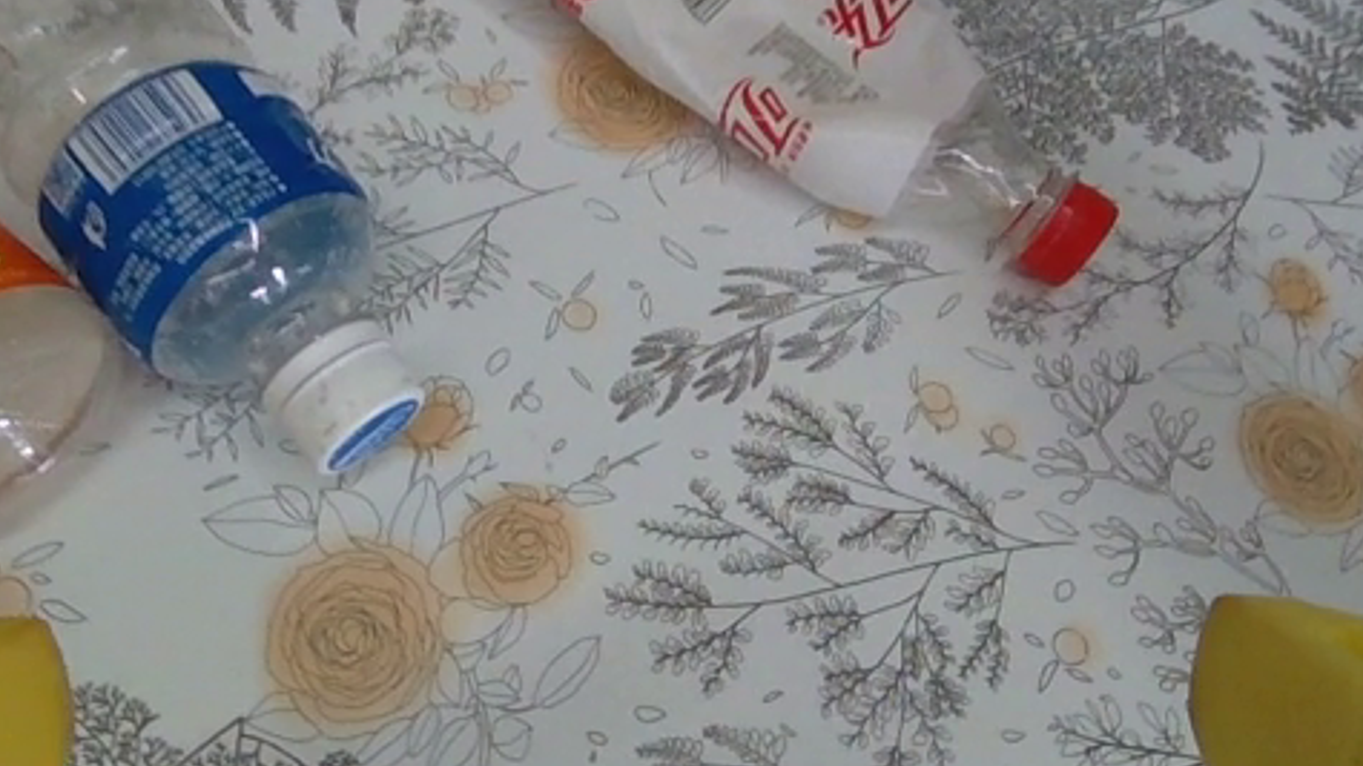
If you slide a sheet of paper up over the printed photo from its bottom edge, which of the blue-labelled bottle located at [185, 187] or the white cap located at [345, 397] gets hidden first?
the white cap
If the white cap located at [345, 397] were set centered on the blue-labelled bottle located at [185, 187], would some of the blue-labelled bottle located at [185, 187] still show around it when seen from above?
yes
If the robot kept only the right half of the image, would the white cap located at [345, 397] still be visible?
no
